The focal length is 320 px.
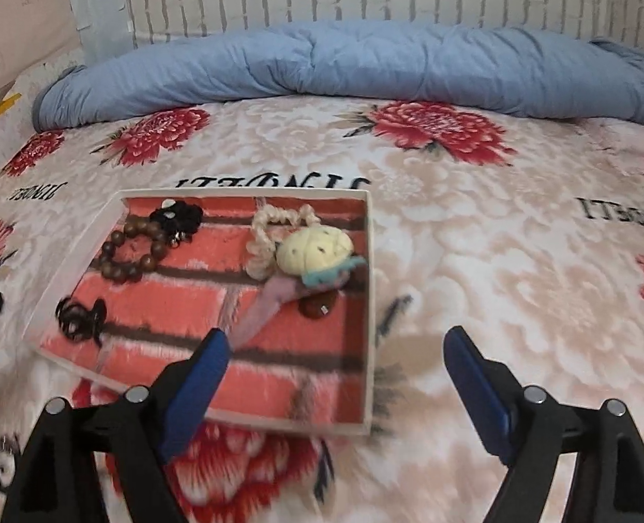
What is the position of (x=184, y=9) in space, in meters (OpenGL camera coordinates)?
(-0.509, 0.892, -0.796)

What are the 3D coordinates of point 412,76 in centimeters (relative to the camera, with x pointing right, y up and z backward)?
(18.2, 37.5, -55.4)

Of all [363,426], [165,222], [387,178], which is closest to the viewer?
[363,426]

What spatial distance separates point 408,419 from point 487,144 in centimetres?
45.4

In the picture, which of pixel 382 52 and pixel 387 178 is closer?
pixel 387 178

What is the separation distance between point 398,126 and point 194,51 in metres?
0.55

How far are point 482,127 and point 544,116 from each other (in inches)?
8.73

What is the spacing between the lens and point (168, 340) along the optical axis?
24.9cm

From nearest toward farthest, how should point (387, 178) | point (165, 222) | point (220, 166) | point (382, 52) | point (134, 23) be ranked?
point (165, 222), point (387, 178), point (220, 166), point (382, 52), point (134, 23)

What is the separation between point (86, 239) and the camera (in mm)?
306

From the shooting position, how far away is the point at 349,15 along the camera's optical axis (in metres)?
0.80

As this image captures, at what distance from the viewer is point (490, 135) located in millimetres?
483

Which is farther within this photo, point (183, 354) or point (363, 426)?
point (183, 354)

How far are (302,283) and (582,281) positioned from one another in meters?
0.29

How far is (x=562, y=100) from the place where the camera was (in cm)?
48.3

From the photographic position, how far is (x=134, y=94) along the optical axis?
0.63m

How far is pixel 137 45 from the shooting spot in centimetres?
89.4

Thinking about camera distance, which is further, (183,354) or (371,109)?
(371,109)

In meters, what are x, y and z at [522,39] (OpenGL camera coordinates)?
(0.477, 0.525, -0.509)

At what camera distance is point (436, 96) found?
1.874 ft

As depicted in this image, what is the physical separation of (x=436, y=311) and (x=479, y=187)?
0.681 ft

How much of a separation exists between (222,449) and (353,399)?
4.04 inches

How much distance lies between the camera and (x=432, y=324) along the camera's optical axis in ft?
0.82
